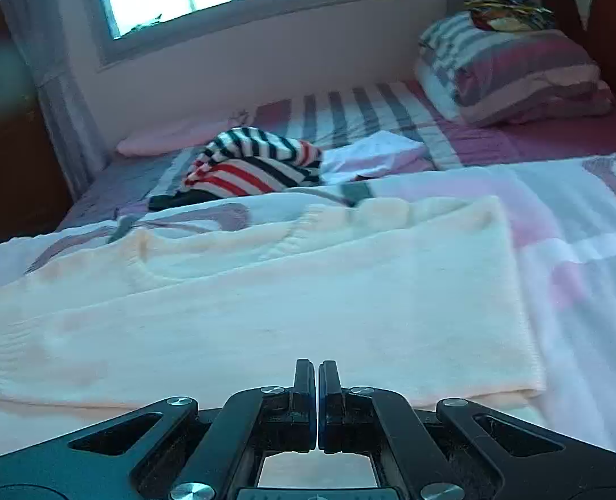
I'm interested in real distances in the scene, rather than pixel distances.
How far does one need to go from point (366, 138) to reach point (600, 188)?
833 mm

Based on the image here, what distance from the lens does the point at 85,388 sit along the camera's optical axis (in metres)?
0.227

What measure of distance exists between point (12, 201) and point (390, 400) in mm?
2448

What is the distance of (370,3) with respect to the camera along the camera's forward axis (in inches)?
59.94

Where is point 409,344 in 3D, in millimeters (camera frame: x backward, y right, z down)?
(-204, 50, 47)

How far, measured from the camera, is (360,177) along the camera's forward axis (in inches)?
35.37

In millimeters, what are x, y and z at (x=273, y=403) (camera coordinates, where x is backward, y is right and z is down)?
(-94, -8, 35)

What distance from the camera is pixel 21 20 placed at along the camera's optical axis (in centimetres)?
133.6

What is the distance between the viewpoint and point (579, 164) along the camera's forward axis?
0.327 m

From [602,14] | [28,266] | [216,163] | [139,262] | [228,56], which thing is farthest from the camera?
[228,56]

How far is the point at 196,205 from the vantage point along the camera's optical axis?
0.406m

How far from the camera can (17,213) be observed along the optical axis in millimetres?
1932

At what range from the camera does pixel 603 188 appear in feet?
0.939

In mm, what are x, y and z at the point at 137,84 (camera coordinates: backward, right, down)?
(-1710, -768, -752)

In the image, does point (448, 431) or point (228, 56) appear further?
point (228, 56)

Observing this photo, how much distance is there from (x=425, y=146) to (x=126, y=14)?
1.577 meters

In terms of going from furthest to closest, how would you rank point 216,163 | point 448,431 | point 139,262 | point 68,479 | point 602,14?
1. point 602,14
2. point 216,163
3. point 139,262
4. point 448,431
5. point 68,479

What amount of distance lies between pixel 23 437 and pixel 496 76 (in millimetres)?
1246

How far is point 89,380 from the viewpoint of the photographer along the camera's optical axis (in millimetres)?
232

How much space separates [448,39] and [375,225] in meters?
1.257

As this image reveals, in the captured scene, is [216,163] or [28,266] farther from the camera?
[216,163]

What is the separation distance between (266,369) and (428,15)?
69.15 inches

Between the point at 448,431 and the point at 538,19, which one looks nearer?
the point at 448,431
